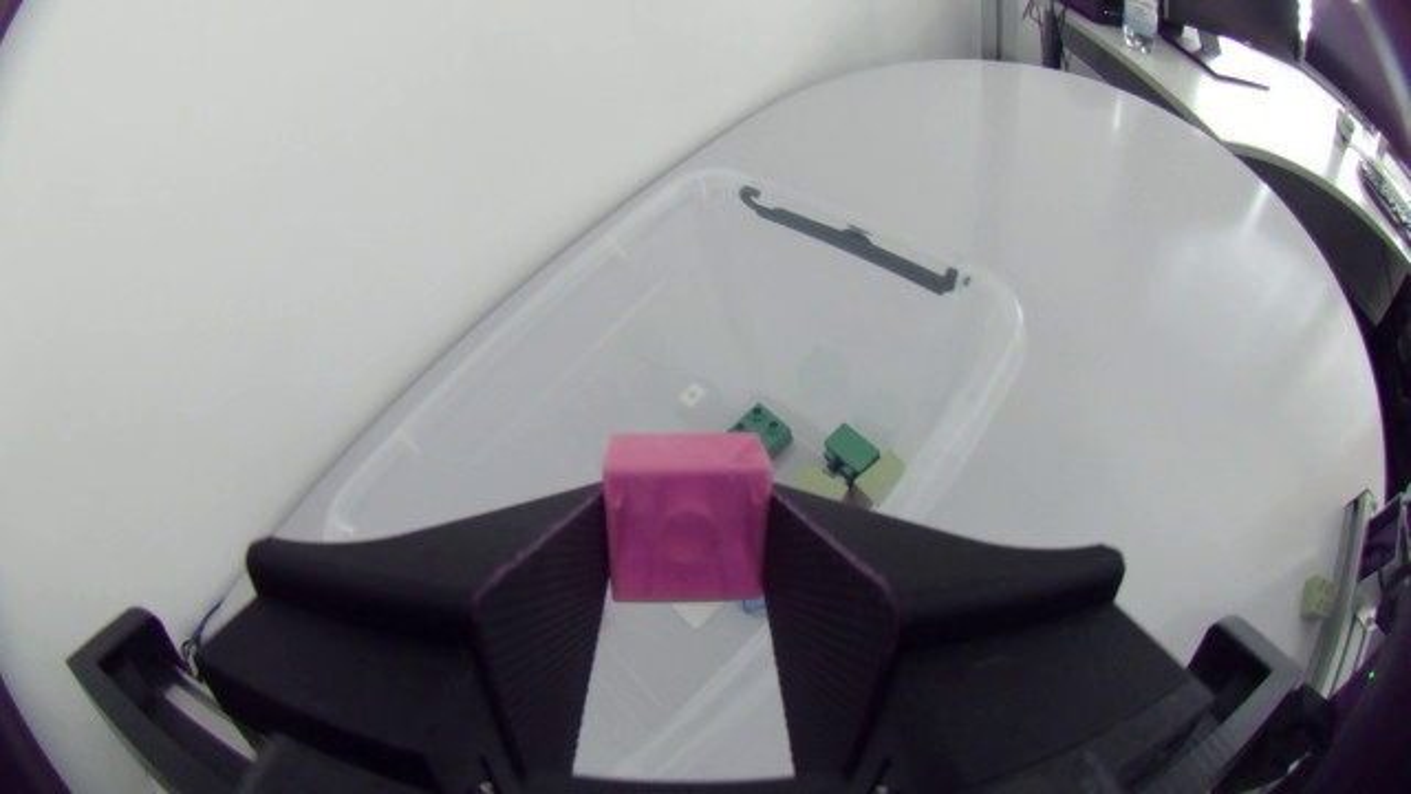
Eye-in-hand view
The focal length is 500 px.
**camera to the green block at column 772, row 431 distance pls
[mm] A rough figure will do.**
Approximately 324 mm

